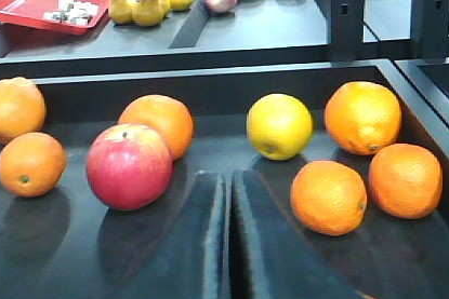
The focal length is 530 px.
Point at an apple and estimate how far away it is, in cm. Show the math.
Pixel: (129, 157)
Edges: (91, 188), (165, 144)
Apparent size = sqrt((165 - 91)^2 + (188 - 144)^2) = 86 px
True size: about 9.2 cm
Depth = focal length * true size / apparent size = 530 * 9.2 / 86 = 56.7 cm
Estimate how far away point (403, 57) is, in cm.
90.6
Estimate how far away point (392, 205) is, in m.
0.545
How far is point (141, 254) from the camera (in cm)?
53.9
